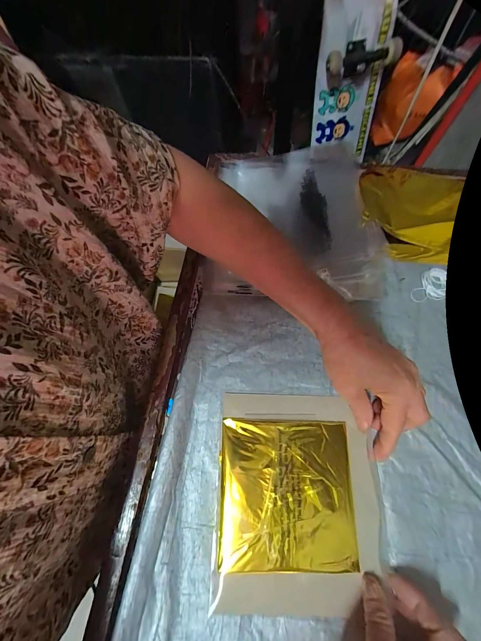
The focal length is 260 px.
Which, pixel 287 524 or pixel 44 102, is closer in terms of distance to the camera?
pixel 44 102

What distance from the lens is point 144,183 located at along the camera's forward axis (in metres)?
0.23

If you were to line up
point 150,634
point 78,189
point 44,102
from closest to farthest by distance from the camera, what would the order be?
point 44,102
point 78,189
point 150,634

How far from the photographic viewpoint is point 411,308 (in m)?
0.34

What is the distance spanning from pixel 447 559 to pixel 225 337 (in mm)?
311

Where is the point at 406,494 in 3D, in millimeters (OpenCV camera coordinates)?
(172, 181, 271)

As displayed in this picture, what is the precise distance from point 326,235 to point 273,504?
337mm

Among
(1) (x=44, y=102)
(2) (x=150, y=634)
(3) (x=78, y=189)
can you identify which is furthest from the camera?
(2) (x=150, y=634)

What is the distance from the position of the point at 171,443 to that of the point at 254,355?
0.14 m

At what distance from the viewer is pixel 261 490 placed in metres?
0.27

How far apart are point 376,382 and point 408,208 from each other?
0.965 feet

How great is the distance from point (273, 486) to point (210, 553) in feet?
0.28

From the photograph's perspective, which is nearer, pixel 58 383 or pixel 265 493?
pixel 58 383

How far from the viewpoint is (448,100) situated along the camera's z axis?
642 mm

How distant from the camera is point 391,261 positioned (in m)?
0.36

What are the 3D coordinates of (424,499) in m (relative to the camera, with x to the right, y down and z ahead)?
(0.190, 0.184, 0.270)

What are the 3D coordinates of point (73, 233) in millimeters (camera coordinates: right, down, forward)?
(-125, -65, 195)

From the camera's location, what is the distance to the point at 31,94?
15.9 cm

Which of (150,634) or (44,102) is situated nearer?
(44,102)

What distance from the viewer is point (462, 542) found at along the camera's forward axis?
25.5cm

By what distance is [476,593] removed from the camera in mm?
242

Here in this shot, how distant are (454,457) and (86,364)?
1.242 feet

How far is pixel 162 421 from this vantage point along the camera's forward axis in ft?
0.98
